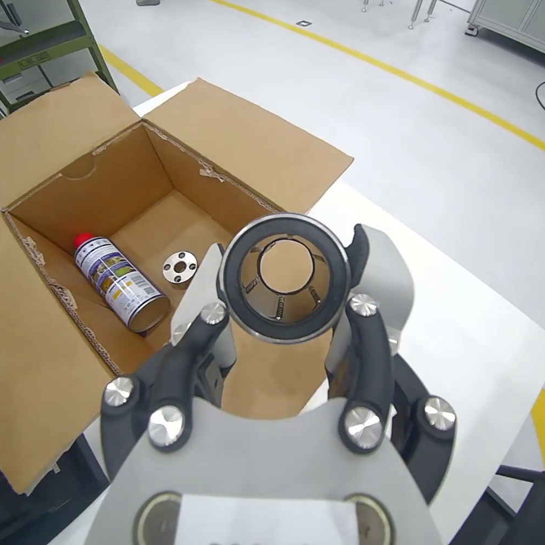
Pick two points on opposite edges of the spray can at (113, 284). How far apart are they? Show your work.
Actual size ≈ 5.9 cm
Edges: (101, 296), (133, 265)
Size in the image = √((133 − 101)² + (296 − 265)²) = 45 px
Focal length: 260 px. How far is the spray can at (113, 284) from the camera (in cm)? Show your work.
Distance from the camera = focal length × actual size / size in the image = 260 × 5.9 / 45 = 34.1 cm
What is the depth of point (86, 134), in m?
0.356
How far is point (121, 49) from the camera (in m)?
2.137
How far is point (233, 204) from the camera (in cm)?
37.4
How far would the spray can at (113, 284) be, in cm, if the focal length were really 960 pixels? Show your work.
Distance from the camera = focal length × actual size / size in the image = 960 × 5.9 / 45 = 125.9 cm
